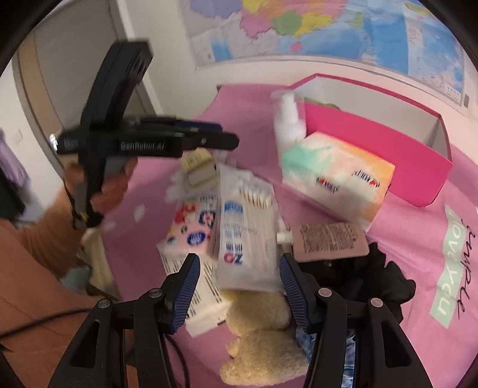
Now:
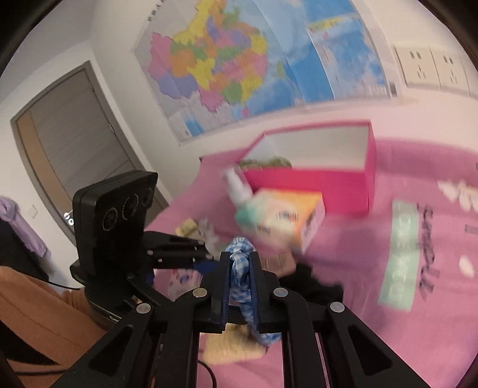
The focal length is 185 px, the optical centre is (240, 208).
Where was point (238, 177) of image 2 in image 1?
[295, 107]
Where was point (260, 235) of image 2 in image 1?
[313, 191]
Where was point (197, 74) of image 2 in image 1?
out of view
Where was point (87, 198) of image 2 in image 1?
moved
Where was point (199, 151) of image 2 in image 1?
[219, 78]
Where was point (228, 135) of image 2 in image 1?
[264, 67]
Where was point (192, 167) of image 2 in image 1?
[206, 96]
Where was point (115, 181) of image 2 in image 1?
moved
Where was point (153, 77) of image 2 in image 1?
out of view
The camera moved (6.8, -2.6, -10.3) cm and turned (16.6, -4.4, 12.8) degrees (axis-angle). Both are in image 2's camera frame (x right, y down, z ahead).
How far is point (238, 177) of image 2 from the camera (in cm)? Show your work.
Same point in image 1: (295, 107)
Lens distortion: too large to triangulate
Depth ≈ 32.9 cm
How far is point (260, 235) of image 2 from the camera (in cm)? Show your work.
Same point in image 1: (313, 191)
Lens distortion: too large to triangulate
Depth ≈ 29.8 cm
